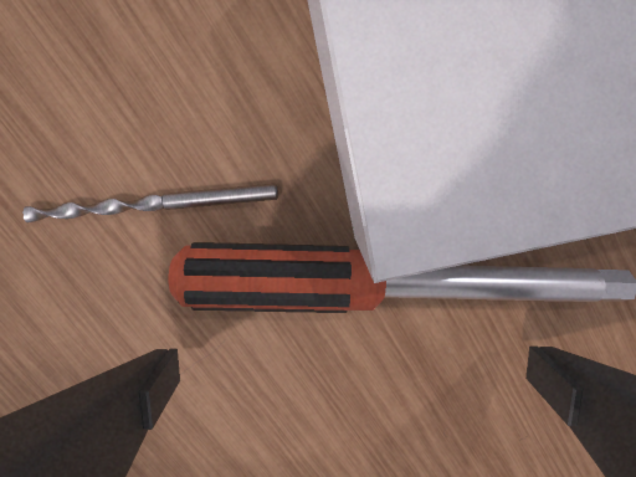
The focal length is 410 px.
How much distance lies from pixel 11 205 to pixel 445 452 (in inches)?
6.31

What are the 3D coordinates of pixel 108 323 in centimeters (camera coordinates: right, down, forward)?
(-6.6, 2.7, 12.9)

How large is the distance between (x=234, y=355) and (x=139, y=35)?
0.097 metres

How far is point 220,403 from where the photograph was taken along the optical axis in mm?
137

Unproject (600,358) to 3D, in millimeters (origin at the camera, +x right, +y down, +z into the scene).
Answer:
(94, 40, 136)

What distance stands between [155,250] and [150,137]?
0.033m

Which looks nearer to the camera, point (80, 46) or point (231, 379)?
point (80, 46)

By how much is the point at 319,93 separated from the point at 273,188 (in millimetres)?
29

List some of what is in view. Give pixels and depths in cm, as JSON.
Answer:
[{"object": "box", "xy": [480, 124], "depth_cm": 7.8}, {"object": "screwdriver", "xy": [353, 286], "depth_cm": 10.9}]

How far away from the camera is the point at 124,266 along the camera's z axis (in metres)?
0.124

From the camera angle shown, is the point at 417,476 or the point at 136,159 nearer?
the point at 136,159

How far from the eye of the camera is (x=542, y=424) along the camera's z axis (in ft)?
0.467

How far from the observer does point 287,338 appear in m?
0.132

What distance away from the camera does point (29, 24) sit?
0.107 metres

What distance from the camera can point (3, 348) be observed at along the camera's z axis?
0.130 m

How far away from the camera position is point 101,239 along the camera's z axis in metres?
0.122

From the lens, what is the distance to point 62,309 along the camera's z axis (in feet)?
0.418
